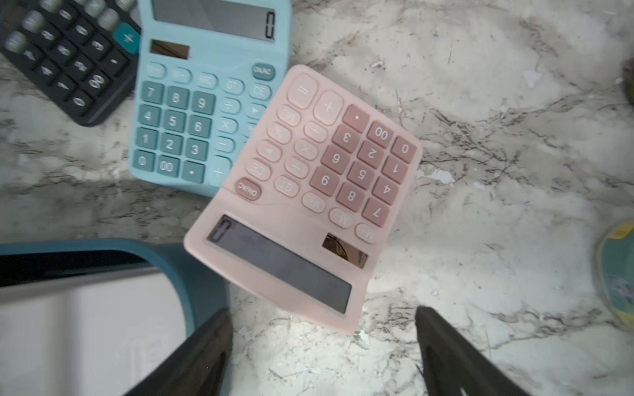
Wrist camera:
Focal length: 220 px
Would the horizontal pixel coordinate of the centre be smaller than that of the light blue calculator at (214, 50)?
no
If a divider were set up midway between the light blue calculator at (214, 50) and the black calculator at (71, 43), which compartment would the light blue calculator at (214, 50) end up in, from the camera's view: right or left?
right
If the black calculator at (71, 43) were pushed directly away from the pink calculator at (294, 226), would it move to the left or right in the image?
left
